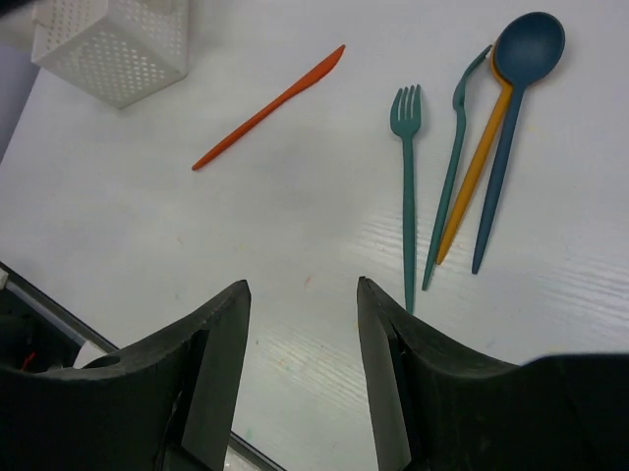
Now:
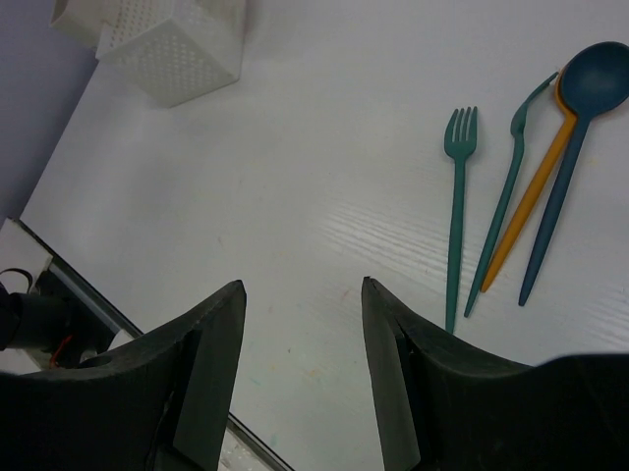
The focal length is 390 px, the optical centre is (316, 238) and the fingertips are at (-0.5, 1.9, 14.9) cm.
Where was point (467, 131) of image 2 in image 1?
[411, 109]
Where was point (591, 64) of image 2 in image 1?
[521, 35]
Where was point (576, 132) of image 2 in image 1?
[512, 102]
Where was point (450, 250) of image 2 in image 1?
[404, 227]
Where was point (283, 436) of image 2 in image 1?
[258, 428]
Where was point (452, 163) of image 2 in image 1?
[400, 142]
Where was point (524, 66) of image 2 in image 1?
[460, 41]
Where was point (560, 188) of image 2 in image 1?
[502, 157]
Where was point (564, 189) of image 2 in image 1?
[505, 158]
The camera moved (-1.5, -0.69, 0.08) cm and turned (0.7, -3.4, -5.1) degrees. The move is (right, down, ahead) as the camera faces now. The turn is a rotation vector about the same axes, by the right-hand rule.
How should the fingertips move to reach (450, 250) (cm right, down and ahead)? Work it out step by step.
Same point in image 1: (404, 227)
Lens distortion: small
Without the rotation = (404, 227) rotated by (-0.7, 3.4, 5.1) degrees = (429, 241)
Shift in x = 429 - 450 = -21 px
Pixels from centre = 429 - 316 = 113 px
Depth = (focal length * move right - pixels from centre * move ahead) / shift = (390 * (-1.5) - 113 * 0.08) / (-21) = (-585 - 9.04) / (-21) = -594.04 / (-21) = 28.3 cm
Right of the camera = (x - centre x) * depth / focal length = (450 - 316) * 28.3 / 390 = 9.7 cm
Down from the camera = (y - centre y) * depth / focal length = (250 - 238) * 28.3 / 390 = 0.9 cm
Offset = (right, down, depth) - fingertips = (9.7, 0.9, 28.3) - (-0.5, 1.9, 14.9) = (10.2, -1.0, 13.4) cm
Between the fingers? no
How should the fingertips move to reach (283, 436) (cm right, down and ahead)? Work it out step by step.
Same point in image 1: (258, 428)
Lens distortion: small
Without the rotation = (258, 428) rotated by (-0.7, 3.4, 5.1) degrees = (264, 427)
Shift in x = 264 - 283 = -19 px
Pixels from centre = 264 - 316 = -52 px
Depth = (focal length * move right - pixels from centre * move ahead) / shift = (390 * (-1.5) - (-52) * 0.08) / (-19) = (-585 - (-4.16)) / (-19) = -580.84 / (-19) = 30.6 cm
Right of the camera ~ -2.6 cm
Down from the camera ~ 15.7 cm
Offset = (right, down, depth) - fingertips = (-2.6, 15.7, 30.6) - (-0.5, 1.9, 14.9) = (-2.1, 13.8, 15.7) cm
Between the fingers? no
